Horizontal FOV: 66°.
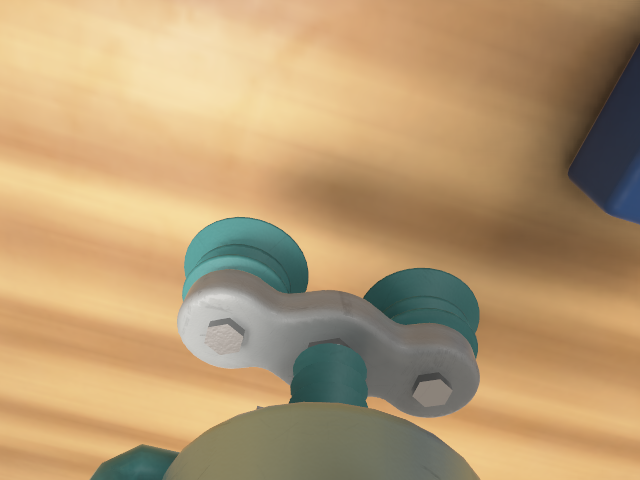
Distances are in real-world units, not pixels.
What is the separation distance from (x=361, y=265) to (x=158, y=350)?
104 mm

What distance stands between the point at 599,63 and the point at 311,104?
3.77 inches

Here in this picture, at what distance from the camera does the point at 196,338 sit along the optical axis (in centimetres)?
11.0

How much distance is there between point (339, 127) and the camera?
17.6 centimetres

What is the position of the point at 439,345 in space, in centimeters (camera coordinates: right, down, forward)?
(2.6, 2.3, 10.9)

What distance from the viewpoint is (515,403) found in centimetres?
23.5

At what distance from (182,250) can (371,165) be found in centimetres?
8.5

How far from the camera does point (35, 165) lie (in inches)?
7.45

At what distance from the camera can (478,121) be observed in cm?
17.3

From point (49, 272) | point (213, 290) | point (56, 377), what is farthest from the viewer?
point (56, 377)

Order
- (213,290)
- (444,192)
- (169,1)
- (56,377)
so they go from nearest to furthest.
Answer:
(213,290)
(169,1)
(444,192)
(56,377)

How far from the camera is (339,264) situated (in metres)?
0.20

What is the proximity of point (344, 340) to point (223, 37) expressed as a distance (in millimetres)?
112

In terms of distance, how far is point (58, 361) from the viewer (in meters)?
0.24

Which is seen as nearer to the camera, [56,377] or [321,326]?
[321,326]

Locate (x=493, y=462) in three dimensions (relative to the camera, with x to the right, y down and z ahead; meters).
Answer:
(0.089, 0.115, 0.255)

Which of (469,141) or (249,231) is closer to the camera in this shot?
(249,231)

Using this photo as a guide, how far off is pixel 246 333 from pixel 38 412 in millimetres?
205

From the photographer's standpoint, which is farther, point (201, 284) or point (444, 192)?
point (444, 192)

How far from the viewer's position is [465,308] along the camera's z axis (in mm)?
129

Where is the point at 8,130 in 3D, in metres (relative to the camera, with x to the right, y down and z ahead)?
(-0.115, -0.041, 0.183)

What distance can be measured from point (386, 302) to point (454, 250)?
79mm

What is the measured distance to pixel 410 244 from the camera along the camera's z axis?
0.20m
